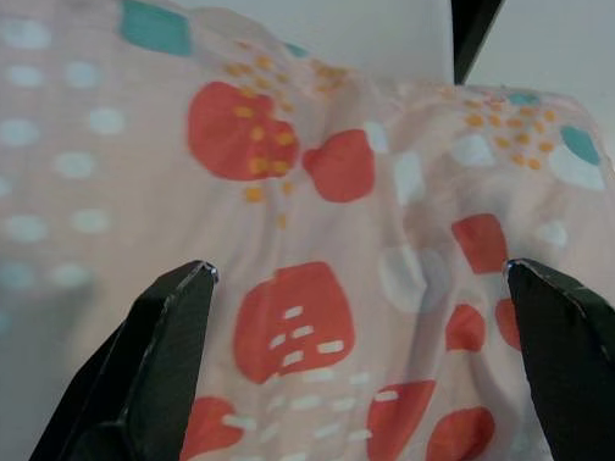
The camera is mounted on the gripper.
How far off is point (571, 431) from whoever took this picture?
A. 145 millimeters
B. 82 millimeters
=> B.
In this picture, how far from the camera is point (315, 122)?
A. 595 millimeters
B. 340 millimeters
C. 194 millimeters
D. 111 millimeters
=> B.
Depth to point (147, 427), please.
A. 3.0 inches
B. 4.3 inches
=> A.
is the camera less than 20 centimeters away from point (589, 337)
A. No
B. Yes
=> B.
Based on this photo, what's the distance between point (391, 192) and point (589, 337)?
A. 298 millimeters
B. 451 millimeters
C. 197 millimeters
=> A.
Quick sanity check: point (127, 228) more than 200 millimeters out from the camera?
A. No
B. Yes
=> B.
